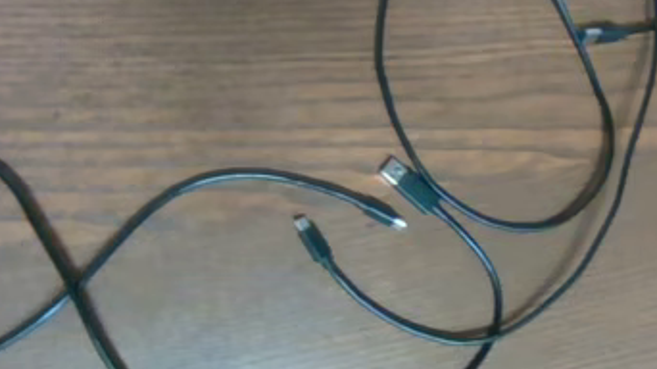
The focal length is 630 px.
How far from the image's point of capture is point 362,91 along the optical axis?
395 millimetres

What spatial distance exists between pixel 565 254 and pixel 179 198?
24.7cm

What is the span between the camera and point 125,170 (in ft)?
1.197

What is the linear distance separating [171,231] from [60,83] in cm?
9.9

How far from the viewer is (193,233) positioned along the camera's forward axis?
1.198ft

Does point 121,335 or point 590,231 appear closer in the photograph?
point 121,335

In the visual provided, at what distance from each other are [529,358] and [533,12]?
0.776 ft

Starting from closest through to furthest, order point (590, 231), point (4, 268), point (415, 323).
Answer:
point (4, 268), point (415, 323), point (590, 231)

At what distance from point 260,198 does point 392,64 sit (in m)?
0.120

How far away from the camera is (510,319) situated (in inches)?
15.27

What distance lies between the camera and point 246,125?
1.245 feet

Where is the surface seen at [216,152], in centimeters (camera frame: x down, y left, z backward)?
(-1.8, 6.3, -37.4)

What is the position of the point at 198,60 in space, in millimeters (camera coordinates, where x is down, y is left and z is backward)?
(-71, 73, -381)

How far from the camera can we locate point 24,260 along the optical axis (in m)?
0.349

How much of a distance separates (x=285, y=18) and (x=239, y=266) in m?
0.152

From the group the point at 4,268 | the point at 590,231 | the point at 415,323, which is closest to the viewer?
the point at 4,268

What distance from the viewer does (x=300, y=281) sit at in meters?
0.371

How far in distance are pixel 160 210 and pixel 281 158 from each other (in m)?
0.073

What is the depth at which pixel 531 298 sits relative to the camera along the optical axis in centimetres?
39.3

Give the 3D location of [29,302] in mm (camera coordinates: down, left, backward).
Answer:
(62, 153, -347)

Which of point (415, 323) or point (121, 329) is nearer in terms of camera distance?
point (121, 329)

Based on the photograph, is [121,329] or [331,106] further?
[331,106]

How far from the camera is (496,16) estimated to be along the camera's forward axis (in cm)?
42.0
